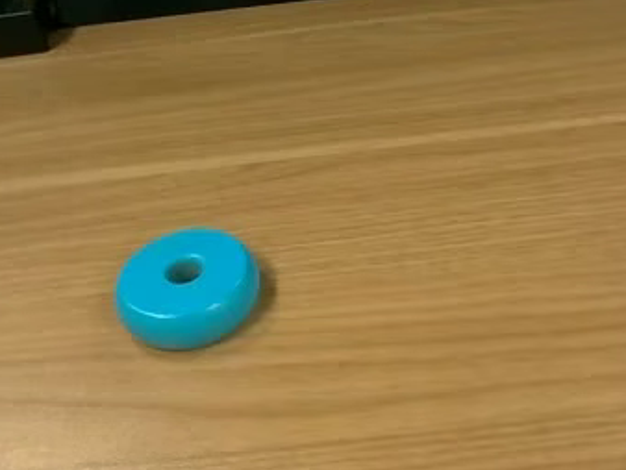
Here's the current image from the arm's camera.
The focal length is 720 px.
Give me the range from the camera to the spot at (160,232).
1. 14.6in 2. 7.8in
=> 1. 14.6in
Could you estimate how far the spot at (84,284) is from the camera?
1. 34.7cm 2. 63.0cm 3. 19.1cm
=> 1. 34.7cm
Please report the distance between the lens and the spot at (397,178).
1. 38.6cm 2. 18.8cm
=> 1. 38.6cm
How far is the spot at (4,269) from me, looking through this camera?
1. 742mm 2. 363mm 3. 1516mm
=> 2. 363mm
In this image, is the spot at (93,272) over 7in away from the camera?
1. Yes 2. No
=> 1. Yes
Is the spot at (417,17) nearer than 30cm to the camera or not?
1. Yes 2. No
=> 2. No
